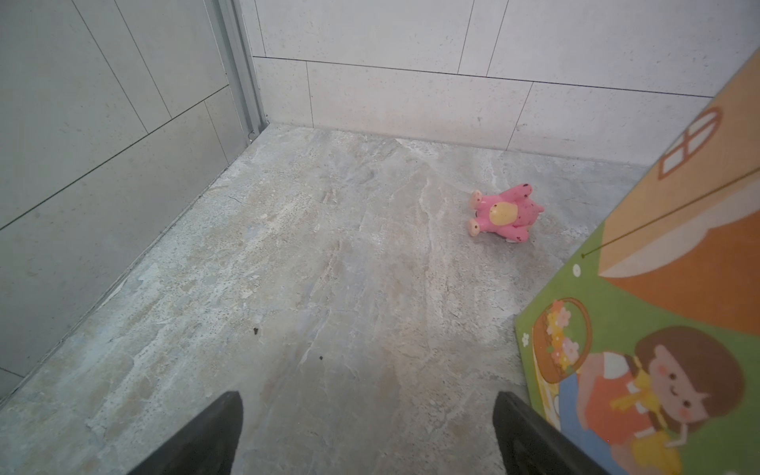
Measured sideways from the fingers, the position of the pink pig toy at [508, 211] is 121mm right.
In the gripper's own frame, the pink pig toy at [508, 211]'s up/down displacement from the approach line is 9mm up.
Along the camera's viewing axis, the pink pig toy at [508, 211] is 232mm out.
